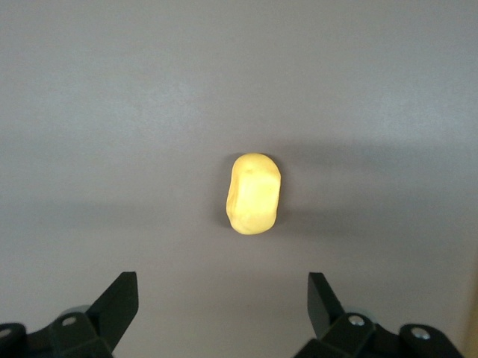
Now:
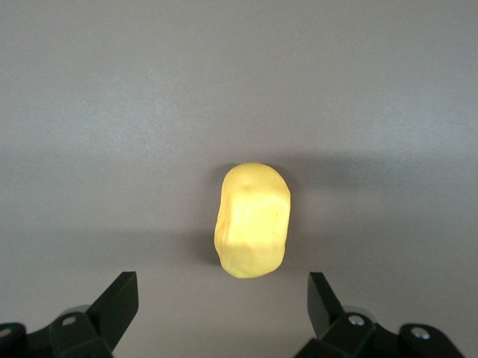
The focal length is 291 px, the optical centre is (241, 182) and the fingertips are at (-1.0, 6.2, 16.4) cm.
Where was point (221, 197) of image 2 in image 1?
[231, 177]
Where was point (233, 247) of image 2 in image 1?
[239, 213]
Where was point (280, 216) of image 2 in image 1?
[272, 191]
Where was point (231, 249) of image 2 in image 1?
[238, 214]
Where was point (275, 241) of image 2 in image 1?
[270, 207]
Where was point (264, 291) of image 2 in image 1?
[263, 244]
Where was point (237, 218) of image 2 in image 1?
[243, 192]
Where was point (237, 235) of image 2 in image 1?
[242, 204]
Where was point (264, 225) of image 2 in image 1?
[262, 196]
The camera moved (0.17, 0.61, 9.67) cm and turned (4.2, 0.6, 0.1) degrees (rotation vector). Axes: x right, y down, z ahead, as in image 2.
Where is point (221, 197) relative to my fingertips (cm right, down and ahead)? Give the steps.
In image 1: (231, 177)
Lens distortion: small
Corrected for the turn = (231, 177) rotated by (-4.2, -0.6, -0.1) degrees = (228, 198)
Disparity in x = 228 - 221 = 7 px, too small to triangulate
Estimated depth: about 22.8 cm
Right of the camera = (x - centre x) * depth / focal length = (221 - 241) * 22.8 / 291 = -1.6 cm
Down from the camera = (y - centre y) * depth / focal length = (197 - 182) * 22.8 / 291 = 1.2 cm
From the fingertips = (right, down, depth) - fingertips = (-1.6, 1.2, 22.8) - (-1.0, 6.2, 16.4) = (-0.6, -5.0, 6.4) cm
Is that point where the fingertips would close? no
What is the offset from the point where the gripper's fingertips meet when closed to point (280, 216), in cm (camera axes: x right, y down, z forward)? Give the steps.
In image 1: (272, 191)
Lens distortion: small
Corrected for the turn = (272, 191) rotated by (-4.2, -0.6, -0.1) degrees = (269, 212)
Disparity in x = 269 - 280 = -11 px
Pixels from centre = 269 - 241 = 28 px
Depth = (focal length * move right - pixels from centre * move ahead) / disparity = (291 * 0.17 - 28 * 9.67) / (-11) = (49.47 - 270.76) / (-11) = -221.29 / (-11) = 20.1 cm
Right of the camera = (x - centre x) * depth / focal length = (280 - 241) * 20.1 / 291 = 2.7 cm
Down from the camera = (y - centre y) * depth / focal length = (216 - 182) * 20.1 / 291 = 2.3 cm
From the fingertips = (right, down, depth) - fingertips = (2.7, 2.3, 20.1) - (-1.0, 6.2, 16.4) = (3.7, -3.9, 3.7) cm
Is that point where the fingertips would close? no
